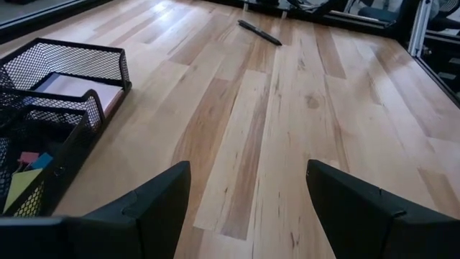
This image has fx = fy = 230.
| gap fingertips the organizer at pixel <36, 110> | 0.24 m. |
